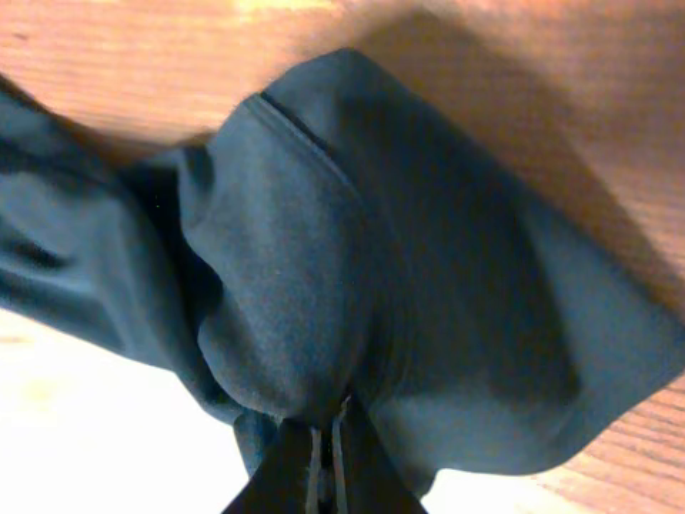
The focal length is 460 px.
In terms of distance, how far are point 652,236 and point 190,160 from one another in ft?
0.556

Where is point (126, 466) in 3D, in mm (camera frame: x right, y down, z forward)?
(-124, 120, 259)

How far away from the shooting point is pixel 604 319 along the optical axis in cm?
15.4

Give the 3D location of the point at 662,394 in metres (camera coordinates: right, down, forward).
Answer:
(0.106, 0.046, 0.156)

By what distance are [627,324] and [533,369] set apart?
0.033 meters

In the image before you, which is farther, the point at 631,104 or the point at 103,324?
the point at 103,324

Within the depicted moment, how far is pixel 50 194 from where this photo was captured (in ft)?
0.695

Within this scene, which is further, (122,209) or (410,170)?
(122,209)

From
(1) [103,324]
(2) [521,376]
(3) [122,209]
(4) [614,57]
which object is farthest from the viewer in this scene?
(1) [103,324]

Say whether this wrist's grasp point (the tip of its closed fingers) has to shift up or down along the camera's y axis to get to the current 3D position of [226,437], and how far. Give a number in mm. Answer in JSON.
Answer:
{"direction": "down", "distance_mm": 55}

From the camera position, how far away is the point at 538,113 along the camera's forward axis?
15.0 centimetres

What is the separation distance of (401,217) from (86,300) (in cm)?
17.1

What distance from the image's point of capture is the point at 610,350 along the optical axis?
0.155m

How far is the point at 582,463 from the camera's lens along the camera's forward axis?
17.0cm

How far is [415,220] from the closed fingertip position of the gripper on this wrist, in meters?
0.085

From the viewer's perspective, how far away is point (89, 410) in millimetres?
260

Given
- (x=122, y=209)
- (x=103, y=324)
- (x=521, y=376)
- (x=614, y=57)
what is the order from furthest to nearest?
(x=103, y=324)
(x=122, y=209)
(x=521, y=376)
(x=614, y=57)

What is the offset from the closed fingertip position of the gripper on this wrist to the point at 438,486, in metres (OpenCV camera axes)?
(0.043, 0.060, 0.098)

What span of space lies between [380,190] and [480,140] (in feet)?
0.124

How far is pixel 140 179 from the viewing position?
20.5cm

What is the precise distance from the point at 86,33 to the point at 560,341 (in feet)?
0.766

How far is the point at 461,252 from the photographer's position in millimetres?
160

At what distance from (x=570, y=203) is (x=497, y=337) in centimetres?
5.1

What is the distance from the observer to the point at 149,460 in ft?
0.826

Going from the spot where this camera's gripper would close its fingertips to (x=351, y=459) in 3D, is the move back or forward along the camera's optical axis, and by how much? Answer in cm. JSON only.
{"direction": "back", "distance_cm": 2.8}

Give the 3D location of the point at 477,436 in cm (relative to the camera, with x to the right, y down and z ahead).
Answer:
(4.9, 6.6, 17.1)

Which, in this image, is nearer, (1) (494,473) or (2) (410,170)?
(2) (410,170)
